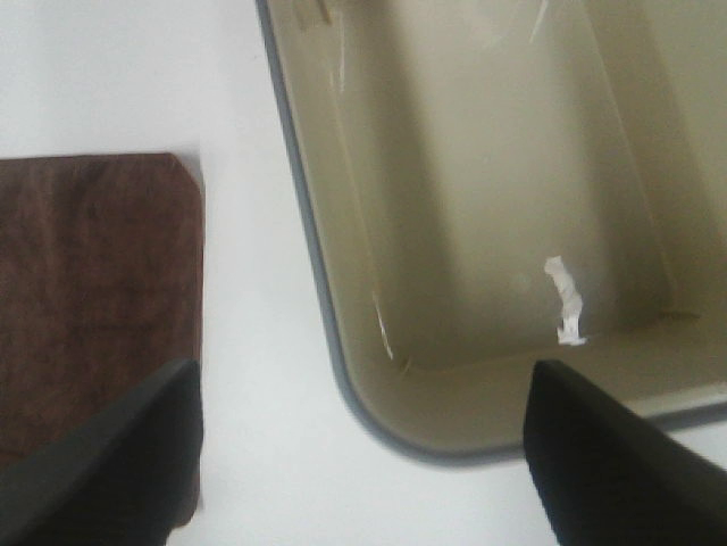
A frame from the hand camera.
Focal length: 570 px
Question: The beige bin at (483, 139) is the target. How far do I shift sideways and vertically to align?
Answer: right: 94 mm / up: 1 mm

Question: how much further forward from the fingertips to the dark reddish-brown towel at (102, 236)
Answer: around 324 mm

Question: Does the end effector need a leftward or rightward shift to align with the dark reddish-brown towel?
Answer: left

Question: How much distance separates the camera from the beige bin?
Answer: around 418 mm

